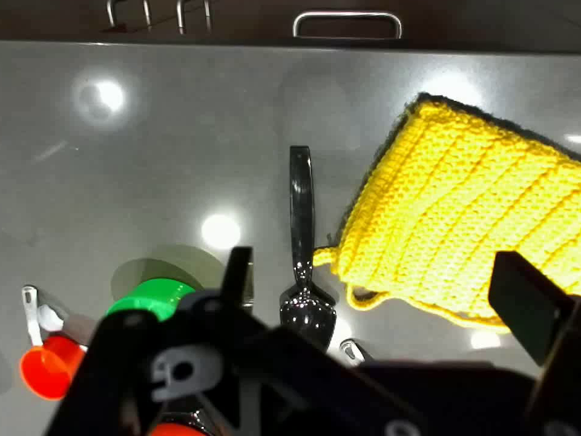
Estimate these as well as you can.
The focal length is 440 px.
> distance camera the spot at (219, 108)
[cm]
37.5 centimetres.
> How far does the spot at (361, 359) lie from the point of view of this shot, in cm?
The spot at (361, 359) sits about 48.5 centimetres away.
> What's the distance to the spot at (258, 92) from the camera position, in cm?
I'd say 36.1 centimetres.
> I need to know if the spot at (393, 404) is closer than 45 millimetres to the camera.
no
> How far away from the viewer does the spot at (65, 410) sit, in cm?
Estimated at 8.1 centimetres.
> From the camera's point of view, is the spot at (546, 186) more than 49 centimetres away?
no
